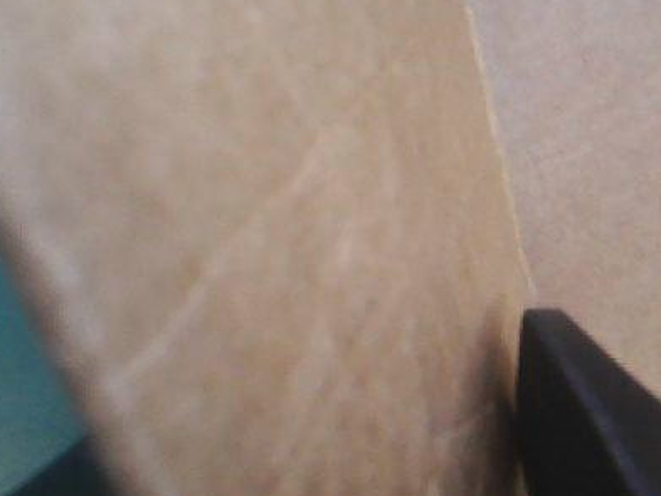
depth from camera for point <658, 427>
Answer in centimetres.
8.5 centimetres

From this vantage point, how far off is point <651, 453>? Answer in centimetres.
8.0 centimetres

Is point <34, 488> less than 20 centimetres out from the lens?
Yes

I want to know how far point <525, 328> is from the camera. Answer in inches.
4.4 inches

